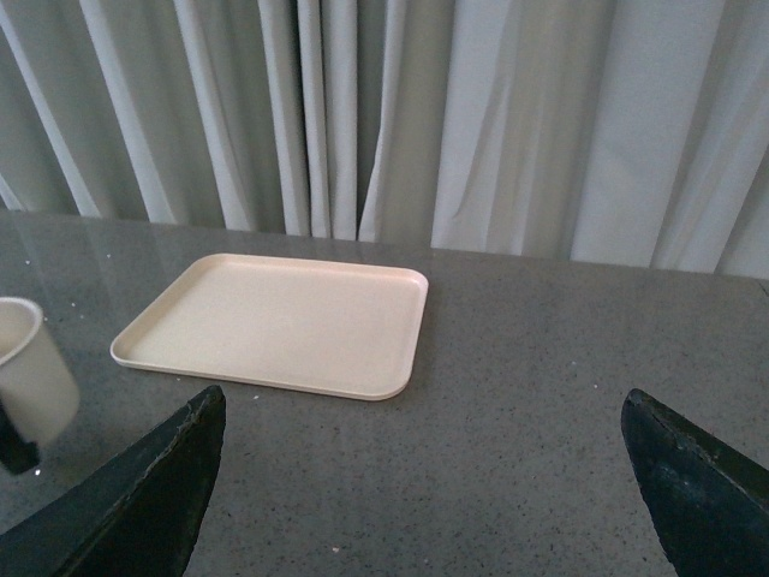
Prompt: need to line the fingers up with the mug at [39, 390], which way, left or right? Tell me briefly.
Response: Easy: left.

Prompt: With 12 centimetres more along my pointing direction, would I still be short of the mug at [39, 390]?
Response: yes

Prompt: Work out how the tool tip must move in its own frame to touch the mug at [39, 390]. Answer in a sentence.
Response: You'd move 24.0 centimetres to the left, 14.4 centimetres down and 16.5 centimetres forward.

